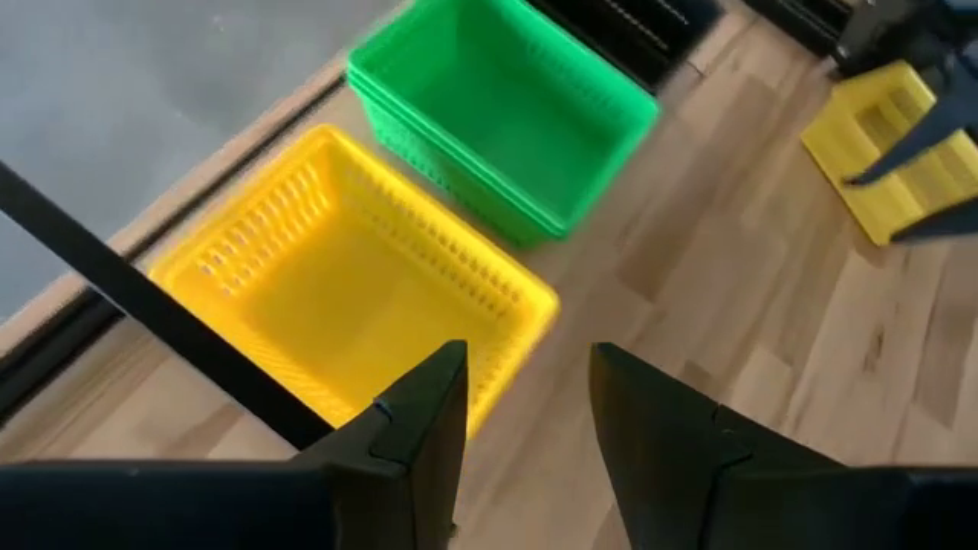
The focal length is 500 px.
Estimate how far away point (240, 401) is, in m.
0.14
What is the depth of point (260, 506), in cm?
3.5
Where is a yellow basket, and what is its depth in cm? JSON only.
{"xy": [333, 272], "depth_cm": 28.3}
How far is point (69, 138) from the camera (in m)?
1.16
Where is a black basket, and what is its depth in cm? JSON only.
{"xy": [644, 32], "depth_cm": 38.6}
